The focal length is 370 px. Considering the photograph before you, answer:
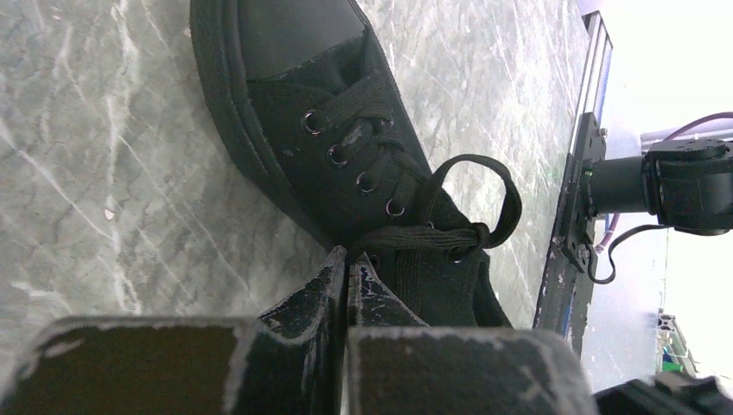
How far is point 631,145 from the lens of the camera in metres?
0.623

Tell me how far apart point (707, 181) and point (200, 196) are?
417 mm

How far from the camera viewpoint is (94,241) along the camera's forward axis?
0.126m

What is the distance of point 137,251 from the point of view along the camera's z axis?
135 mm

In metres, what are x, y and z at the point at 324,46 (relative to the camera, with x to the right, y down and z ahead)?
(-0.015, -0.062, 0.141)

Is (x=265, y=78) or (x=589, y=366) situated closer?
(x=265, y=78)

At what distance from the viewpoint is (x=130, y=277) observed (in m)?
0.133

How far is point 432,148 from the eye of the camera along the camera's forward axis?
10.10 inches

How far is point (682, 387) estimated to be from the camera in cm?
13.0

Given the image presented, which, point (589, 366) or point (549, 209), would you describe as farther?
point (589, 366)

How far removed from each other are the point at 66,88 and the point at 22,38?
0.056ft

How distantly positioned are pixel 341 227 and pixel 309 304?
0.068 m

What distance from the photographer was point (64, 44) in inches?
4.87

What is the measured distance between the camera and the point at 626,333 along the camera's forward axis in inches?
21.63

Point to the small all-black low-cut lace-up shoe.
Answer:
(347,164)

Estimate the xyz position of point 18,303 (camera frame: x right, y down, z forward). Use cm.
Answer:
(-10.6, 2.9, 11.3)

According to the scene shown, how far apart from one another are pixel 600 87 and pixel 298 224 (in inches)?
21.09

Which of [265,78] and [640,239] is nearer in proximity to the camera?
[265,78]
